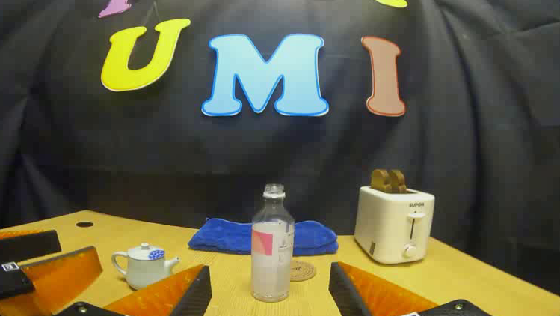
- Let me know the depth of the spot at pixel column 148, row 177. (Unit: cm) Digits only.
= 61.6
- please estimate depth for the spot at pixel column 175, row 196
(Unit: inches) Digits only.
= 24.7
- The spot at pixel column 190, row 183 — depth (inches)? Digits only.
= 24.7
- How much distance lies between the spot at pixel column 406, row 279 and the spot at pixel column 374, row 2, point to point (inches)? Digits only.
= 42.1
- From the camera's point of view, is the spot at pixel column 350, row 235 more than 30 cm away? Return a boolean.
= True
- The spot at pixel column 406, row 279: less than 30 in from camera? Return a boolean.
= True
